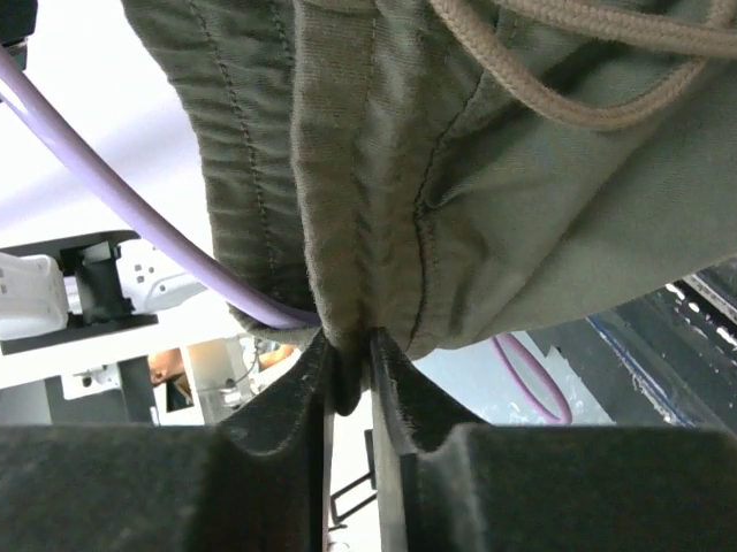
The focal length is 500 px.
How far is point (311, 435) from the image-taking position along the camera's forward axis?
0.070 meters

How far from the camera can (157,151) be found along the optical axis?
0.603m

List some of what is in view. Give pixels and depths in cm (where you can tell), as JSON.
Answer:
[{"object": "olive cloth", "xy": [507, 196]}, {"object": "tan drawstring", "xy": [608, 117], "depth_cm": 11.1}, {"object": "lilac bar", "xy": [92, 173]}]

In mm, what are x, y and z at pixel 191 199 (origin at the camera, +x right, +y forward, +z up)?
(-236, 663, 102)

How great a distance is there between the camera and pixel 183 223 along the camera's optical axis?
683 mm

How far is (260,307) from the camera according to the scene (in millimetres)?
132

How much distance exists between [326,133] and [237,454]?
83 mm

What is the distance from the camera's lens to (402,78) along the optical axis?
0.101m

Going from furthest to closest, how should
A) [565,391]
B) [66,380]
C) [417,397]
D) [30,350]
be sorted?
[66,380]
[30,350]
[565,391]
[417,397]

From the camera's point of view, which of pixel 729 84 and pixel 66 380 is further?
pixel 66 380

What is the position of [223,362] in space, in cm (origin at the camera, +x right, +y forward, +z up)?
(-34.1, 116.9, -20.5)

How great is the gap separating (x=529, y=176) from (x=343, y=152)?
48 millimetres

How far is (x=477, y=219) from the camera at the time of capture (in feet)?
0.452

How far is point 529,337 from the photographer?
0.412 meters

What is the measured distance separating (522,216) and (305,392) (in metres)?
0.078

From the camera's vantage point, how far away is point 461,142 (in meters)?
0.124

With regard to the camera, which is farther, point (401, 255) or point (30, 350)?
point (30, 350)

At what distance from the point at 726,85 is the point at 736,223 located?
36 millimetres
